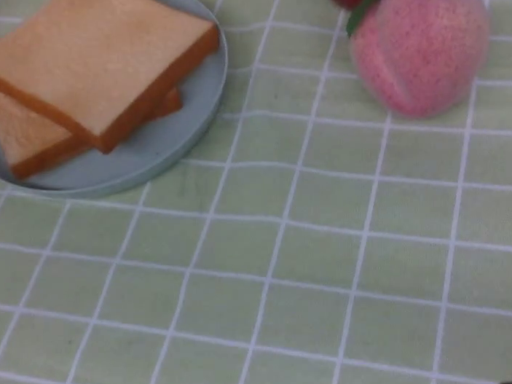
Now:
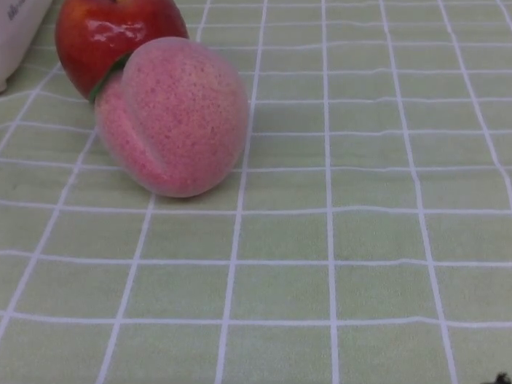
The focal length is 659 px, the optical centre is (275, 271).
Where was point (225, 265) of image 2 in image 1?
[453, 187]
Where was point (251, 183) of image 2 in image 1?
[481, 98]
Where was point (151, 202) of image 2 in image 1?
[388, 116]
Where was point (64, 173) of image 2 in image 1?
[314, 81]
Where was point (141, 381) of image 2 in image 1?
[386, 287]
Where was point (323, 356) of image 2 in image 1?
out of view
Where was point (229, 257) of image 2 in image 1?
[456, 179]
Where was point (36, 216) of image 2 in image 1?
[295, 127]
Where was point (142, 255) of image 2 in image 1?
[382, 172]
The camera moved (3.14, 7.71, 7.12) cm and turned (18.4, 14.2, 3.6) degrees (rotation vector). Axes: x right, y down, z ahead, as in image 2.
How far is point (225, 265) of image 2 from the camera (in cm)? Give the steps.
In image 1: (453, 187)
Lens distortion: small
Without the rotation = (453, 187) rotated by (-18.4, -14.2, -3.6) degrees = (286, 395)
Disparity in y = 395 - 265 = 130 px
Pixels from centre = 395 - 271 = 124 px
Depth = (focal length * move down - pixels from centre * move ahead) / disparity = (659 * 7.71 - 124 * 7.12) / 130 = (5080.89 - 882.88) / 130 = 4198.01 / 130 = 32.3 cm
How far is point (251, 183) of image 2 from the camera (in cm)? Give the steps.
In image 1: (481, 98)
Lens distortion: small
Without the rotation = (481, 98) rotated by (-18.4, -14.2, -3.6) degrees = (303, 310)
Disparity in y = 310 - 183 = 127 px
Pixels from centre = 310 - 271 = 39 px
Depth = (focal length * move down - pixels from centre * move ahead) / disparity = (659 * 7.71 - 39 * 7.12) / 127 = (5080.89 - 277.68) / 127 = 4803.21 / 127 = 37.8 cm
